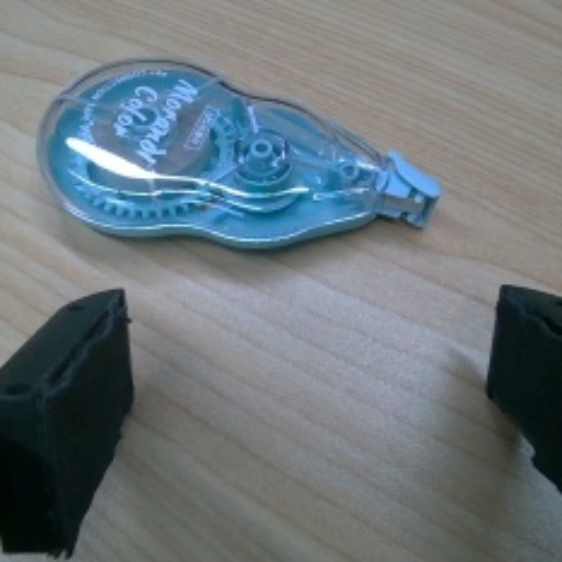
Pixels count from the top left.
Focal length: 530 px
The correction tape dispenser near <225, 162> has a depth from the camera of 11.8 centimeters.
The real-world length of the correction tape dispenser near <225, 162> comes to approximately 9.3 centimeters.
